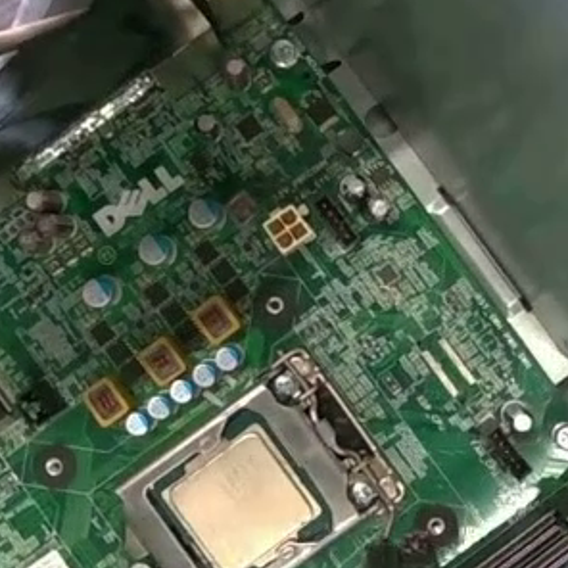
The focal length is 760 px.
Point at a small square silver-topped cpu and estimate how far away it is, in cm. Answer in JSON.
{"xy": [240, 503], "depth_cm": 20.3}
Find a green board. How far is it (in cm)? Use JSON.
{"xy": [403, 329], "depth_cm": 21.1}
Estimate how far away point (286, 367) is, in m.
0.207
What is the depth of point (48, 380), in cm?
20.9
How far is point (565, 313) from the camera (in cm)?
18.8
